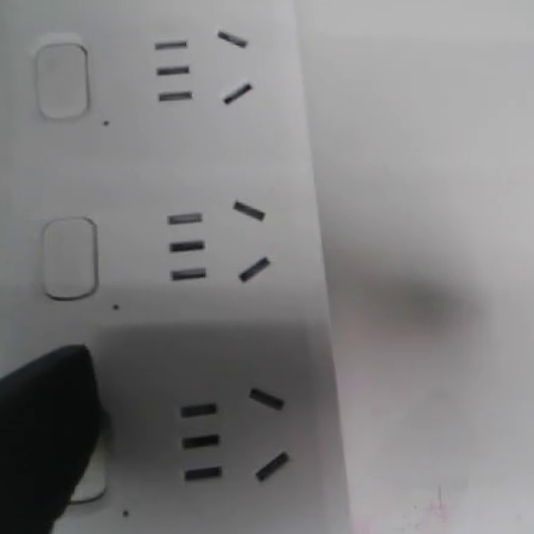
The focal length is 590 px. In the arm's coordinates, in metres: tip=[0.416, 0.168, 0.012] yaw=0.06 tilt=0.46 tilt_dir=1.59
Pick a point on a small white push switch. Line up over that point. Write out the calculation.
Small white push switch: at (61, 64)
Where the gripper would land: (338, 423)
Error right in the picture: about -0.062 m
Error up in the picture: about 0.076 m
Picture right, in the arm's axes = (cos(yaw), sin(yaw)) = (cos(0.06), sin(0.06)) = (0.998, 0.060)
Picture up, in the arm's axes = (-sin(yaw), cos(yaw)) = (-0.060, 0.998)
Move = error right * picture right + error up * picture up = -0.062 * (0.998, 0.060) + 0.076 * (-0.060, 0.998) = (-0.066, 0.072) m
New position = tip + move = (0.416, 0.168) + (-0.066, 0.072) = (0.350, 0.240) m
Distance to move = sqrt((-0.066)^2 + 0.072^2) = 0.098 m
Lined up already (within 0.02 m)? 0.098 >= 0.02, so no
